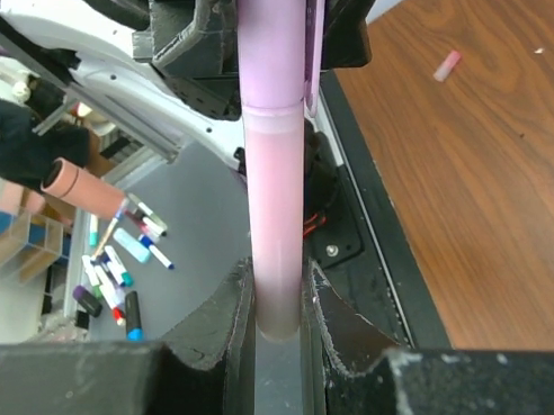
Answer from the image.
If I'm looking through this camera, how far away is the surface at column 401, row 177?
Approximately 516 mm.
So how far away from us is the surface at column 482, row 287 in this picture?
Approximately 410 mm.
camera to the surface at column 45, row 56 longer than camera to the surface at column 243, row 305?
Yes.
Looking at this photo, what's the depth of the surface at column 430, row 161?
Approximately 502 mm.
